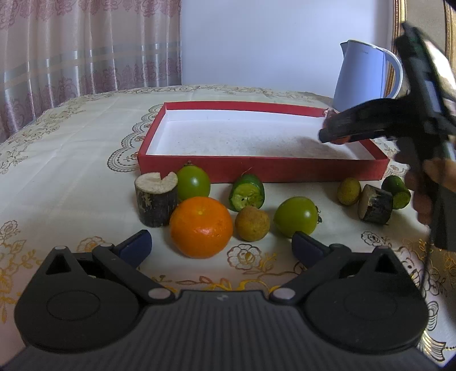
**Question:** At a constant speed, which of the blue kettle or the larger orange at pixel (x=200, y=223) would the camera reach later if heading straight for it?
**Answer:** The blue kettle.

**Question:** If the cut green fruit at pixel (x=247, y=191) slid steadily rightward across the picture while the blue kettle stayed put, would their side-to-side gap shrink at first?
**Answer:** Yes.

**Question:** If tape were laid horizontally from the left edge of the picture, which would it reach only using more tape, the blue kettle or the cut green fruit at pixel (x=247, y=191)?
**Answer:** The blue kettle.

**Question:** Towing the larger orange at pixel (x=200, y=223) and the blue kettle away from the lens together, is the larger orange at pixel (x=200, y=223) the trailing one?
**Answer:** Yes.

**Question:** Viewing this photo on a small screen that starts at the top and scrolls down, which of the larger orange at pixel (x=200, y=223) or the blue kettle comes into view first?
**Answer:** The blue kettle.

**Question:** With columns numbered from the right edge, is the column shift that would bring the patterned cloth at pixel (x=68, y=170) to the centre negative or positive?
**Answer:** Negative.

